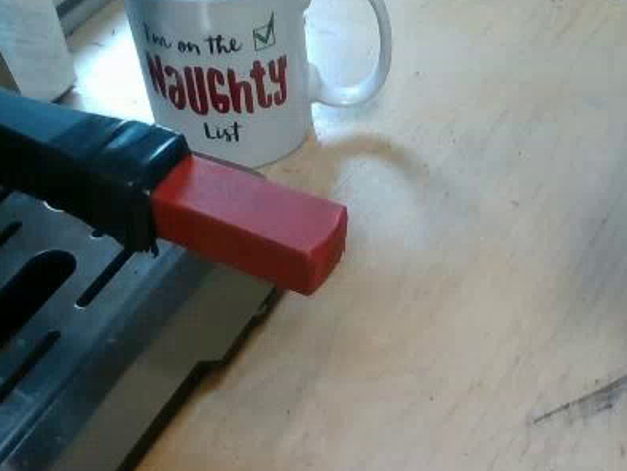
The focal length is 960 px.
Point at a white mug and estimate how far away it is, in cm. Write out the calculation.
Location: (223, 56)
Edge pixels: (137, 55), (390, 55)
Size in pixels = 390 - 137 = 253 px
Real size ~ 12.2 cm
Depth = focal length * real size / size in pixels = 960 * 12.2 / 253 = 46.3 cm
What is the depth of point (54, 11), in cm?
49.4
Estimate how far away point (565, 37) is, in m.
0.577
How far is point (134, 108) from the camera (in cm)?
51.6
